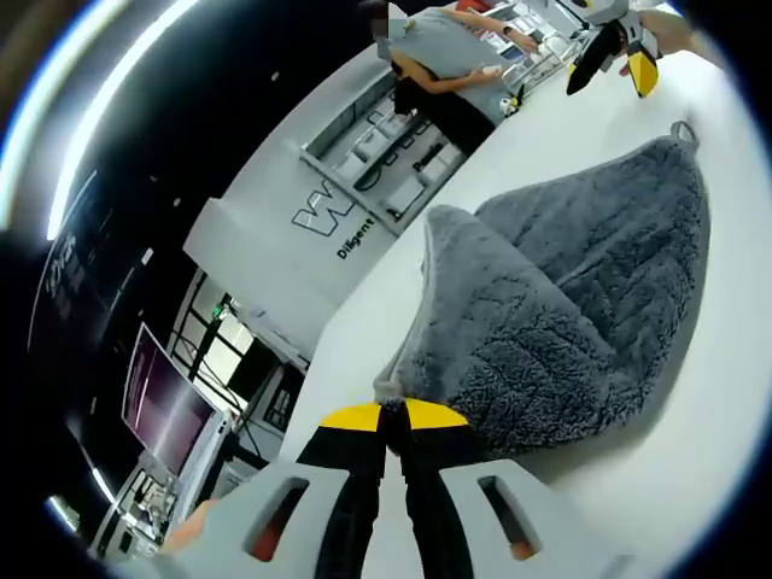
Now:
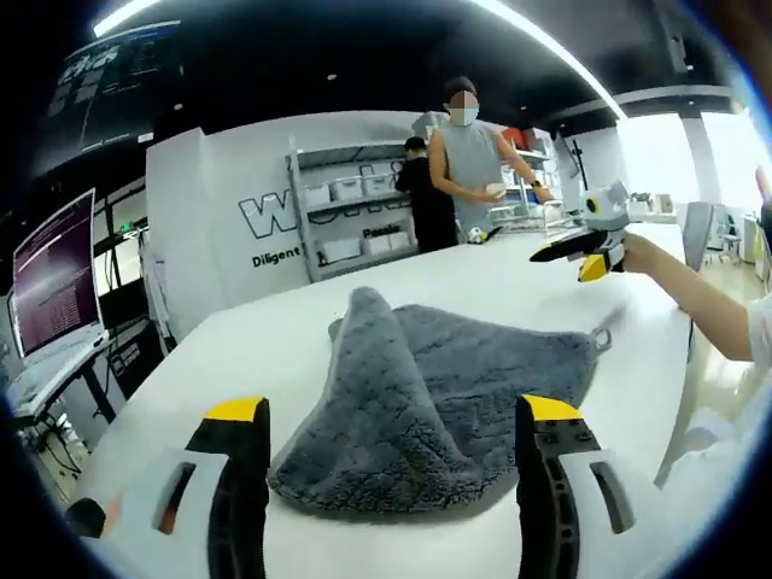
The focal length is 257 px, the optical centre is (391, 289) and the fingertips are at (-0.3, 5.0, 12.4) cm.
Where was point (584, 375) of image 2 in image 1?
[696, 185]
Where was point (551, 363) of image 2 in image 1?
[653, 187]
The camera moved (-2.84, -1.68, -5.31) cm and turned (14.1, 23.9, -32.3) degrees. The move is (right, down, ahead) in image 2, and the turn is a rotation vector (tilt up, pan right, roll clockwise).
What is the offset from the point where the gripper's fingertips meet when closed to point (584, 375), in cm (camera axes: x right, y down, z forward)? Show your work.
In image 1: (696, 185)
Lens distortion: too large to triangulate
Depth by eye ≈ 16.3 cm
Right of the camera ≈ 16.5 cm
Down from the camera ≈ 7.4 cm
Offset = (right, down, depth) − fingertips = (16.5, 7.4, 16.3) − (-0.3, 5.0, 12.4) = (16.8, 2.4, 3.9) cm
If I closed now, would that point be between the fingertips? no
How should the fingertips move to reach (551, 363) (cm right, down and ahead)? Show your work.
In image 1: (653, 187)
Lens distortion: too large to triangulate
Depth by eye ≈ 19.5 cm
Right of the camera ≈ 14.8 cm
Down from the camera ≈ 6.8 cm
Offset = (right, down, depth) − fingertips = (14.8, 6.8, 19.5) − (-0.3, 5.0, 12.4) = (15.1, 1.8, 7.1) cm
If I closed now, would that point be between the fingertips? no
